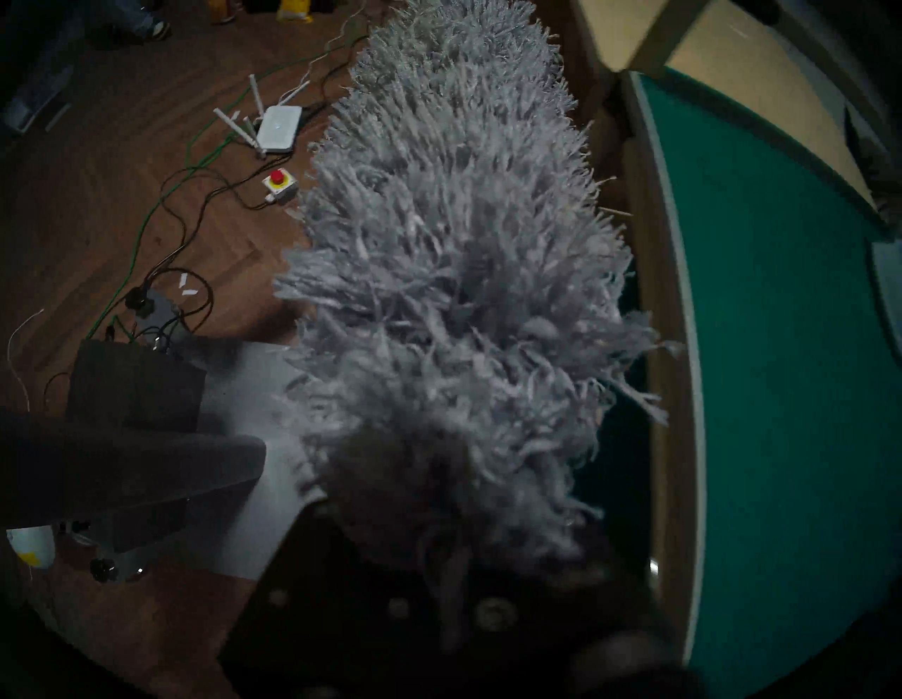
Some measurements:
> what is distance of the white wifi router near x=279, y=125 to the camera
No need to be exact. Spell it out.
one hundred two centimetres
